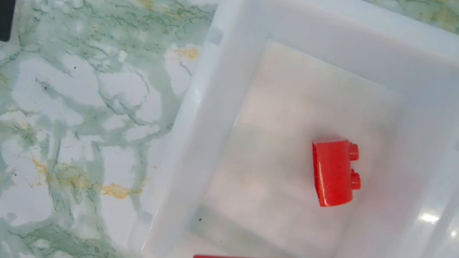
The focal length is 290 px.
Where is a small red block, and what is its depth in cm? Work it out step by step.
Position in the image: (335, 152)
Edge pixels: (334, 138), (339, 204)
Apparent span = sqrt((339 - 334)^2 + (204 - 138)^2) = 66 px
True span ≈ 3.3 cm
Distance = focal length * true span / apparent span = 290 * 3.3 / 66 = 14.5 cm
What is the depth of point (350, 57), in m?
0.165
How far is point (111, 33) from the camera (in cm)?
23.6
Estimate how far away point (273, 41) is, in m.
0.205
